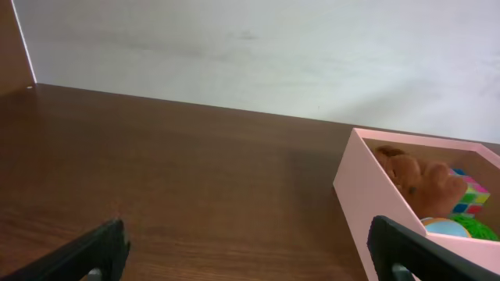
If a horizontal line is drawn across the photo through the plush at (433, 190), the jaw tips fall below it.
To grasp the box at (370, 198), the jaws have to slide right.
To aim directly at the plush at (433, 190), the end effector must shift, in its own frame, down.
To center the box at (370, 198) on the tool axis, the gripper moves 13.7 cm to the right and 11.6 cm down.
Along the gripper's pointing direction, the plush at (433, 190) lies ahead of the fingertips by 17.4 cm.
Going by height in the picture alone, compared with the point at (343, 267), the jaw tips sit higher.
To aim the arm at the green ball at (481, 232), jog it 27.7 cm to the right and 16.1 cm down.
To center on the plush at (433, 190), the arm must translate right.
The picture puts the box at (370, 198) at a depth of 29.1 cm.
